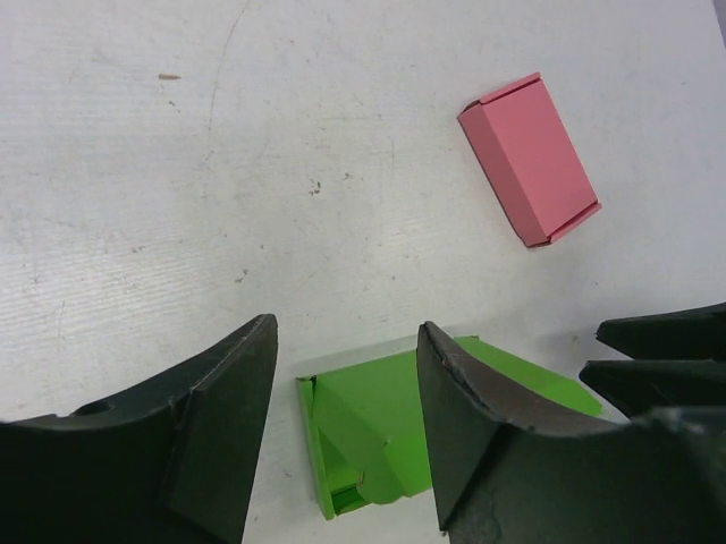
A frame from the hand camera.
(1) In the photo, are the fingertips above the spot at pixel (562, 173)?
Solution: No.
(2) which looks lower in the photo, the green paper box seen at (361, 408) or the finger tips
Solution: The green paper box seen at (361, 408).
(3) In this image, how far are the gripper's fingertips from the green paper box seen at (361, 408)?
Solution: 8.7 cm.
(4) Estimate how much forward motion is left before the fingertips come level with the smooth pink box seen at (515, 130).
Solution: 23.9 cm.
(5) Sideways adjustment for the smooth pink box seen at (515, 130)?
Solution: 12.7 cm right.
